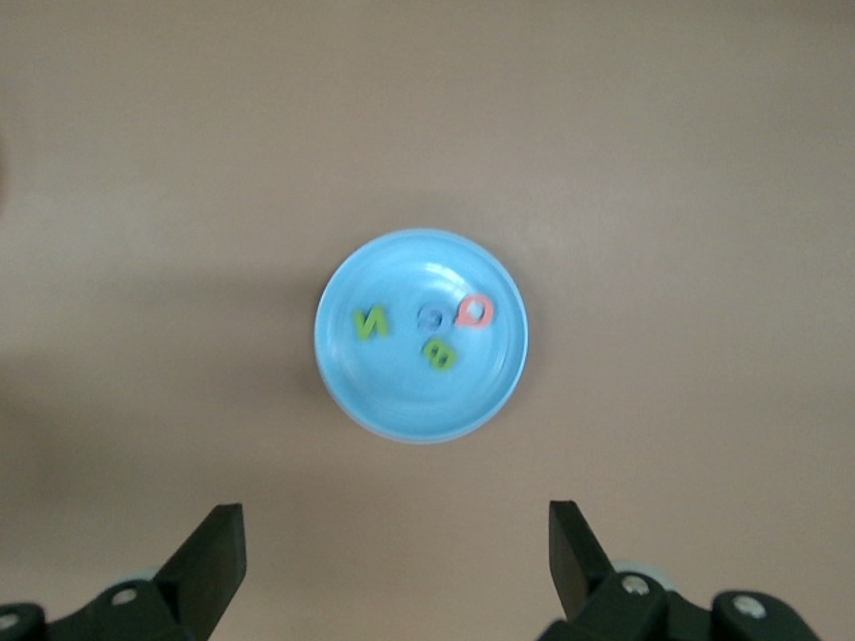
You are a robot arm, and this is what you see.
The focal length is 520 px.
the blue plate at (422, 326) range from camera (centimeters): 49.8
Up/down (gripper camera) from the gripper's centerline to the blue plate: up
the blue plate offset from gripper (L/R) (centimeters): right: 0.6
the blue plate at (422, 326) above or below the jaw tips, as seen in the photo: above
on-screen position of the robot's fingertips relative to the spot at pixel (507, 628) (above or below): above
